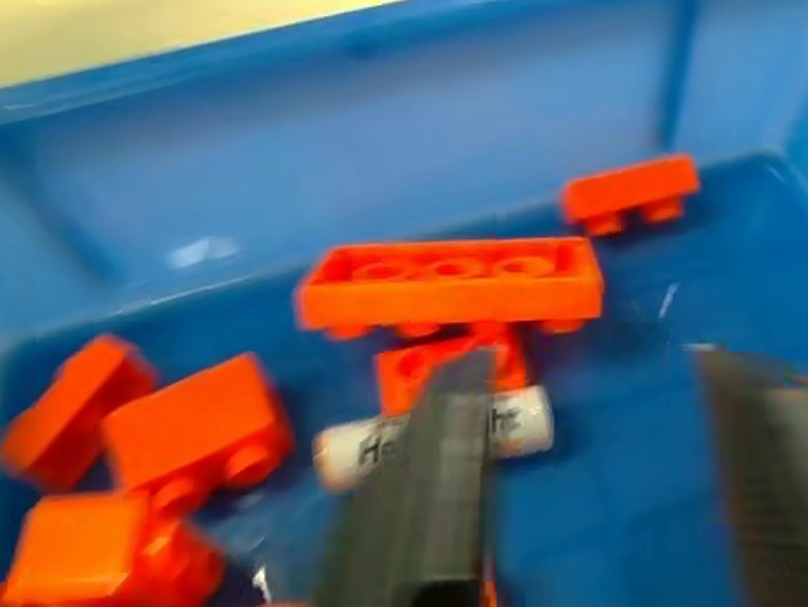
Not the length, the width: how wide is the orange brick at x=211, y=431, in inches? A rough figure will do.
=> 1 inch.
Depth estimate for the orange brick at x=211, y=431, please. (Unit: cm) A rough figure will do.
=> 15 centimeters.
